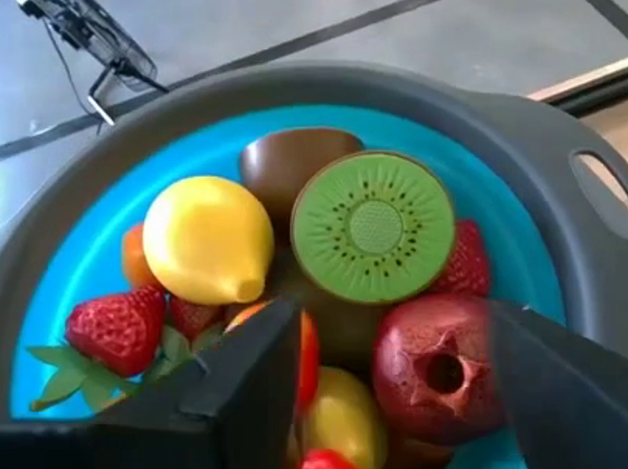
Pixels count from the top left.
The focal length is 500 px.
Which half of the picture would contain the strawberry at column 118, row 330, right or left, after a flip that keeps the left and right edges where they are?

left

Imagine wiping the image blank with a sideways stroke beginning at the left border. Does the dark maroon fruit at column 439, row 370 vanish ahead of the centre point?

no

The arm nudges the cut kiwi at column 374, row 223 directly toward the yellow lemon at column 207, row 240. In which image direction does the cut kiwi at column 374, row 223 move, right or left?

left

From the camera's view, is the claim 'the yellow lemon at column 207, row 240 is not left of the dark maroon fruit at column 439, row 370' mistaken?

yes

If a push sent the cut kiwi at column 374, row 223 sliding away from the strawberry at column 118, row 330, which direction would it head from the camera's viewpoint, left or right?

right

